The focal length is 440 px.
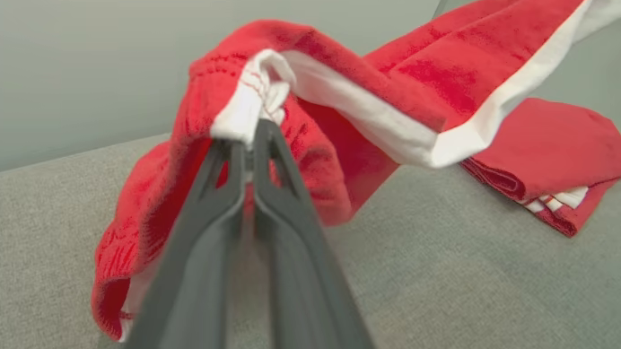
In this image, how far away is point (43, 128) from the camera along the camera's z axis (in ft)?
1.812

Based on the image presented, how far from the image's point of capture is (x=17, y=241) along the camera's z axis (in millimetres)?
262

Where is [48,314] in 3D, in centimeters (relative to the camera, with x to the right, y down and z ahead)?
(-14.7, 8.1, 23.6)

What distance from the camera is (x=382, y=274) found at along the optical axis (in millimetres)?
326

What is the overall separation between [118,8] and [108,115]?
17.0 cm

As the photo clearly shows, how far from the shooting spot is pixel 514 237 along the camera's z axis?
39.2cm

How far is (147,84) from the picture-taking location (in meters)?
0.607

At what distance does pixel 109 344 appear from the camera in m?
0.236

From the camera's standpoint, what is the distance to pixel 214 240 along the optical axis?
70 mm

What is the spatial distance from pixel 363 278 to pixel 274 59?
0.239 metres

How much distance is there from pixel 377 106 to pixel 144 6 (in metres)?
0.482

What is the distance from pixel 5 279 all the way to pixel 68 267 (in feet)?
0.118

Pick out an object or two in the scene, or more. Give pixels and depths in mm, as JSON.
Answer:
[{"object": "garment", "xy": [377, 97], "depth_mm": 146}, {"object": "folded red cloth", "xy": [557, 157], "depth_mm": 442}]

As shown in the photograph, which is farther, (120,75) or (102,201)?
(120,75)

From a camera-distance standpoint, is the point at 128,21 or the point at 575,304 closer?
the point at 575,304

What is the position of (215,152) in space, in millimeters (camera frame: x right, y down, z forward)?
(-19, -4, 87)

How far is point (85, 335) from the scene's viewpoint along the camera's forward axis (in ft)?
0.772
